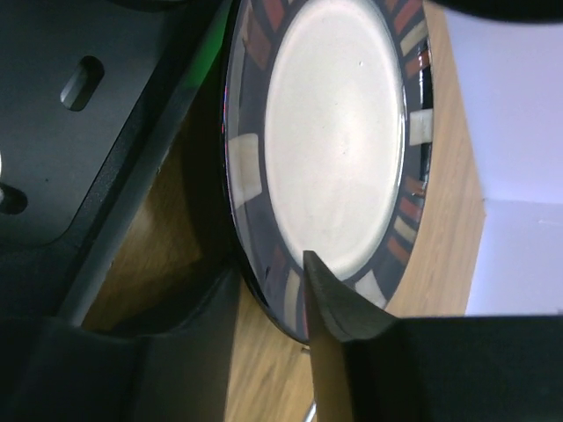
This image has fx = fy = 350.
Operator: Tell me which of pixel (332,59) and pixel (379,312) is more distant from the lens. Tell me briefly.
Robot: It's pixel (332,59).
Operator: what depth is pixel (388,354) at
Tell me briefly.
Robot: 3.8 centimetres from the camera.
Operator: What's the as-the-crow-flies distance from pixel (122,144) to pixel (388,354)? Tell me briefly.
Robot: roughly 10.1 centimetres
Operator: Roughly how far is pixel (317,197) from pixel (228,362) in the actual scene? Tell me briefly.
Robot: Just about 9.4 centimetres.
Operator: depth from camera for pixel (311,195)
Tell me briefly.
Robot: Maybe 17.8 centimetres.
